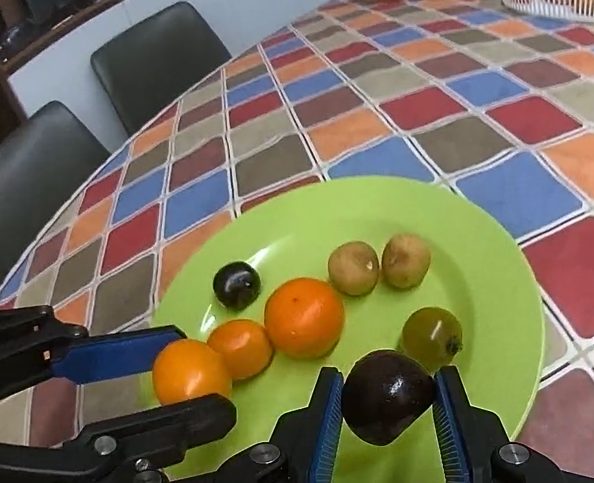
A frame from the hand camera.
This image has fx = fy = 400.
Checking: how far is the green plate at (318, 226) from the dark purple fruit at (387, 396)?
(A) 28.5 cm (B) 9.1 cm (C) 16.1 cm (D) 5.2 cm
C

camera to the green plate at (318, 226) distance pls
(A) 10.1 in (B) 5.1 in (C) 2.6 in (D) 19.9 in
A

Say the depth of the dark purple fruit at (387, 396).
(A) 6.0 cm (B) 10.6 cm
B

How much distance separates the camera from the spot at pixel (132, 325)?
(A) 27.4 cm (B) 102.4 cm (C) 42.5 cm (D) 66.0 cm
A

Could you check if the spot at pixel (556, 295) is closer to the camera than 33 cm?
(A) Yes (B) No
A

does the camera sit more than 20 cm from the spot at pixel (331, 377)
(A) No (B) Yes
A

